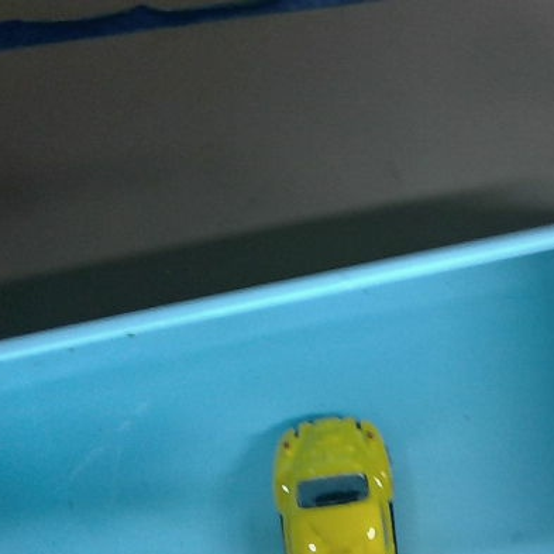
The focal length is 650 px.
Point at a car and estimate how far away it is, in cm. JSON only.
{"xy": [330, 471], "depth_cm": 25.3}
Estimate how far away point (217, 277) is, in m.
0.262
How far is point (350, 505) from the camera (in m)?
0.251
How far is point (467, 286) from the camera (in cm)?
26.7
